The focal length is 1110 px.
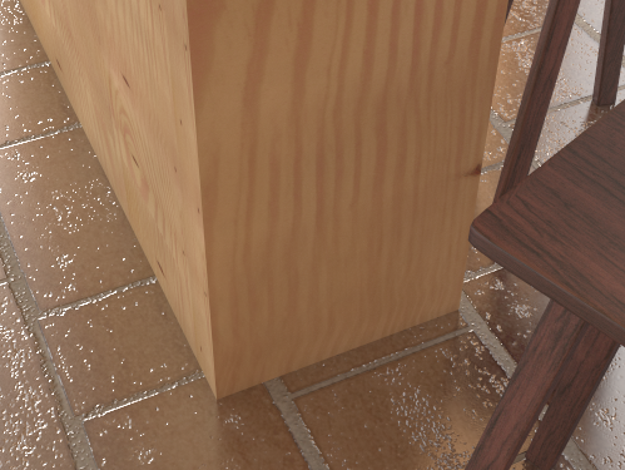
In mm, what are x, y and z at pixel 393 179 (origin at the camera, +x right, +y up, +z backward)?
(142, 96, -1931)

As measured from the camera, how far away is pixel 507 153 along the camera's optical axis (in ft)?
7.89

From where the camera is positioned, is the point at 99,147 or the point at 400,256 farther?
the point at 99,147

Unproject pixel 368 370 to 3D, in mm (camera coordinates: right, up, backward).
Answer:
(111, -265, -2192)

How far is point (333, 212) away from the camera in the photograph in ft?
6.30

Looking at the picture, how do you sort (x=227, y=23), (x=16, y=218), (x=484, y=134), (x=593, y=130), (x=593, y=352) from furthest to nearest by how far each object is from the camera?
(x=16, y=218)
(x=484, y=134)
(x=593, y=352)
(x=227, y=23)
(x=593, y=130)

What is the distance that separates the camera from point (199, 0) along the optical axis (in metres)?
1.50

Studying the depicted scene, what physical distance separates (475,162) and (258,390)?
606 millimetres

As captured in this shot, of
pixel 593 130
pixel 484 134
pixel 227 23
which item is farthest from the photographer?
pixel 484 134

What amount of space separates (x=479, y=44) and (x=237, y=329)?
0.67 metres

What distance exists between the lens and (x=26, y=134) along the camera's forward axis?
2.67 metres

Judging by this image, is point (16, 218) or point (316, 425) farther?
point (16, 218)

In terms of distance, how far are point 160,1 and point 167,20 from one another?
0.03 metres

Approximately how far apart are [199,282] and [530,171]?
0.98 metres

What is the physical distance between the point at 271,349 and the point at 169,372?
0.22 m

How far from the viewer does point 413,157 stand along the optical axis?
6.28 feet

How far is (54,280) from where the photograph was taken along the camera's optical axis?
2.34 meters

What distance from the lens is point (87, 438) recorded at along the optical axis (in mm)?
2076

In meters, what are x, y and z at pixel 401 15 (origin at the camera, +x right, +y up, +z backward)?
(0.14, 0.33, -1.68)

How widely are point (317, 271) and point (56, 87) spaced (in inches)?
43.7

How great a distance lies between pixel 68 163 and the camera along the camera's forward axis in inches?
102

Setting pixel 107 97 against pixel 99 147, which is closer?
pixel 107 97

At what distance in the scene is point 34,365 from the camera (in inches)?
86.3
